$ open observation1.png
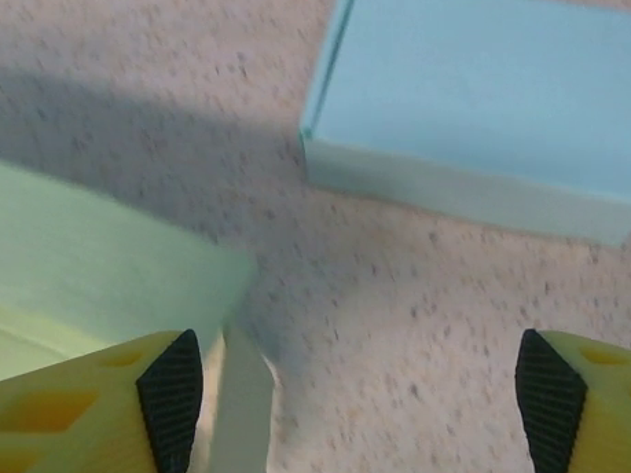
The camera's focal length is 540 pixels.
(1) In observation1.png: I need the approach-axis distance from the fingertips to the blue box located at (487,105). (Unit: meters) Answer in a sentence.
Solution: The along-axis distance from the fingertips to the blue box located at (487,105) works out to 0.153 meters.
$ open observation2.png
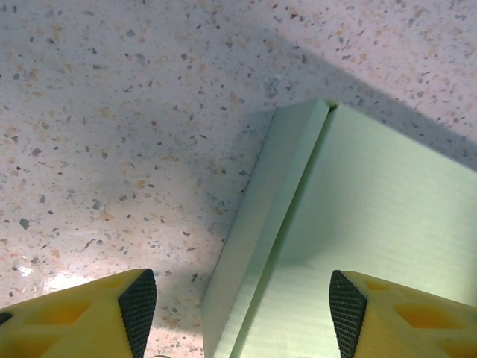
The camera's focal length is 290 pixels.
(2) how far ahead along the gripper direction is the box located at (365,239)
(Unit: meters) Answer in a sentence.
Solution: For the fingertips to be even with the box located at (365,239), the arm must advance 0.018 meters.
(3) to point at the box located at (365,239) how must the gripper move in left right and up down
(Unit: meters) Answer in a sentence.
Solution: For a straight-on approach to the box located at (365,239), shift the end effector 0.045 meters right and 0.005 meters up.
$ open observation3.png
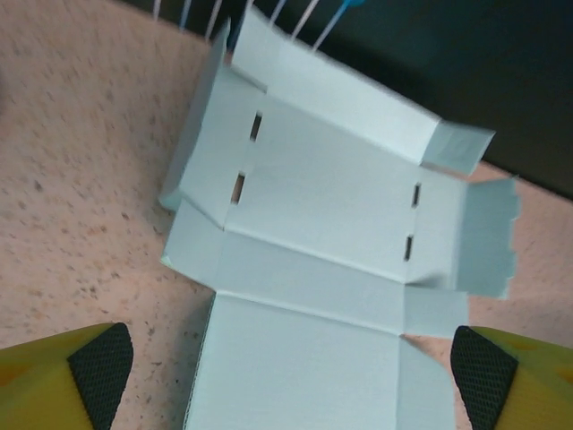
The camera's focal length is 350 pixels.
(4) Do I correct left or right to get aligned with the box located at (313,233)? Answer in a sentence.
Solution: The side of the gripper that the box located at (313,233) is on is the right.
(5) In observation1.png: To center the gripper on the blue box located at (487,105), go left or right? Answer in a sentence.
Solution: The blue box located at (487,105) is positioned to the gripper's right.
